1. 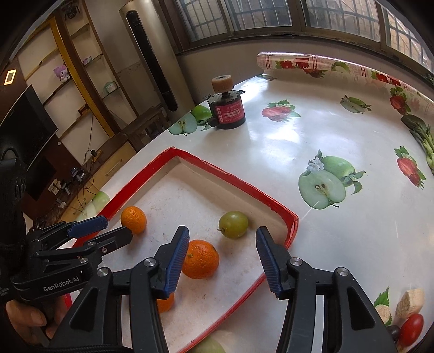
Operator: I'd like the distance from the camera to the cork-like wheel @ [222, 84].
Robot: I'd say 8.8 inches.
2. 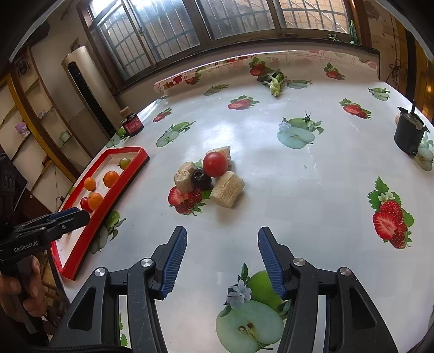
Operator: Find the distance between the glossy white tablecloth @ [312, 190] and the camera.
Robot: About 6.8 inches from the camera.
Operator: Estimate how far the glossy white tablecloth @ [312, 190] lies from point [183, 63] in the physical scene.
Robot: It's about 62.0 inches.
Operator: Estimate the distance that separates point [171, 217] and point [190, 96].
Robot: They're about 18.8 inches apart.
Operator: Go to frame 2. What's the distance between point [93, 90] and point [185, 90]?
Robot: 63.9 inches
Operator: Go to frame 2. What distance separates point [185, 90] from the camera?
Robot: It's about 22.6 inches away.
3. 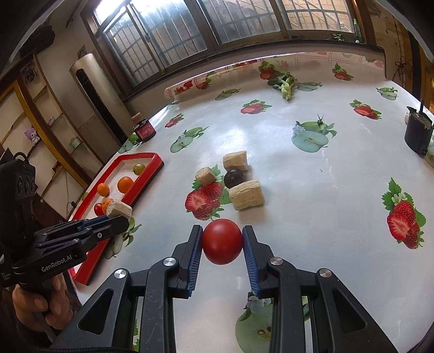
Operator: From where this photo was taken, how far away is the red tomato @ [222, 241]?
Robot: Close to 4.1 inches.
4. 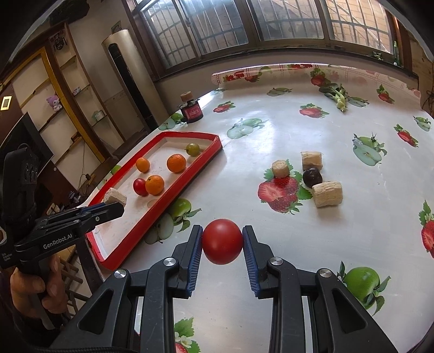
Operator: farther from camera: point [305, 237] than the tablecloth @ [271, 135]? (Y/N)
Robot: N
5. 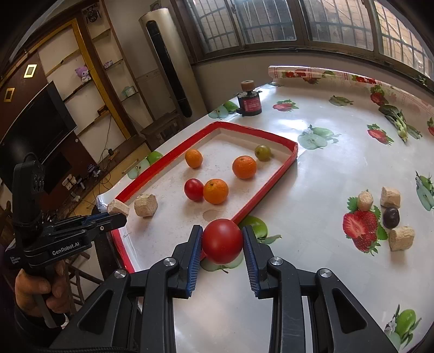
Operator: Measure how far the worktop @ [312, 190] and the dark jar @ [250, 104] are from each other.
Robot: Around 11.0 inches, point to point.
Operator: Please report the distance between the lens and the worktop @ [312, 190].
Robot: About 8.3 inches from the camera.
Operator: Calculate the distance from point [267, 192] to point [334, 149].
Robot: They're about 6.3 inches apart.
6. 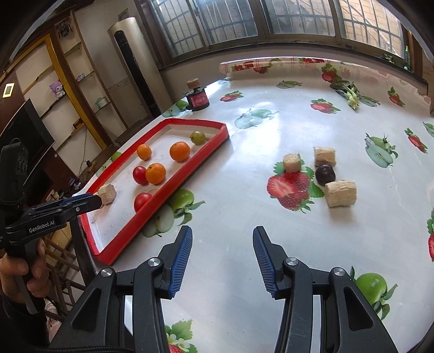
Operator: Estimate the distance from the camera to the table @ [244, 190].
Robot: The camera is 8.5 inches from the table @ [244, 190].
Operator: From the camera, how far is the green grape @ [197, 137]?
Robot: Depth: 11.7 inches.
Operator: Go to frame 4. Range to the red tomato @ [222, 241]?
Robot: Close to 4.1 inches.
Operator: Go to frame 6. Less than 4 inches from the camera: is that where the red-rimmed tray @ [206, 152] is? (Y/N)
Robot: N
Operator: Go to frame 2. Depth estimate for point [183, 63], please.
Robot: About 46.5 inches.
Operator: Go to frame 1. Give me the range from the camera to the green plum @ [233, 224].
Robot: Roughly 5.8 inches.
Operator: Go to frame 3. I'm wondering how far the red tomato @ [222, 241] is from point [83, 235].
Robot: Around 5.0 inches, point to point.
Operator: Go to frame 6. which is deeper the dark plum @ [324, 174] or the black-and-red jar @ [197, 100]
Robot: Probably the black-and-red jar.
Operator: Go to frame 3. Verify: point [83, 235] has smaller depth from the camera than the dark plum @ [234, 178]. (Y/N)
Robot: Y
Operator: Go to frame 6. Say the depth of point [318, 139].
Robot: 9.4 inches.
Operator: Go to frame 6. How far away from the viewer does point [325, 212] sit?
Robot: Estimated at 6.4 inches.
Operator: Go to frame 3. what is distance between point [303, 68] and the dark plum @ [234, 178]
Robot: Somewhere around 20.3 inches.
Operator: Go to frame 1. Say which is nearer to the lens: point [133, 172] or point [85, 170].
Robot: Point [133, 172] is closest.
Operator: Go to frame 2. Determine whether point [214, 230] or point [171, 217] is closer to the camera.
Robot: Point [214, 230] is closer to the camera.
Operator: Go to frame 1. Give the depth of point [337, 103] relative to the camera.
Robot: Roughly 10.4 inches.
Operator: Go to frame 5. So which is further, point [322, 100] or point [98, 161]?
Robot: It would be point [98, 161].
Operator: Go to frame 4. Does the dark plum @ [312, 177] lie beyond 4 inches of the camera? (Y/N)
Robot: Y
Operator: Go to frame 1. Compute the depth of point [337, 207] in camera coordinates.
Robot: 5.8 inches, roughly.
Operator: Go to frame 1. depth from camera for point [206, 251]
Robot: 5.1 inches from the camera.
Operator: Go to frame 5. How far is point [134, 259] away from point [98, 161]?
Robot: Best guess: 81.5 inches.
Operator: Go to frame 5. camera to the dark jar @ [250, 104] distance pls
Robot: I'd say 15.1 inches.
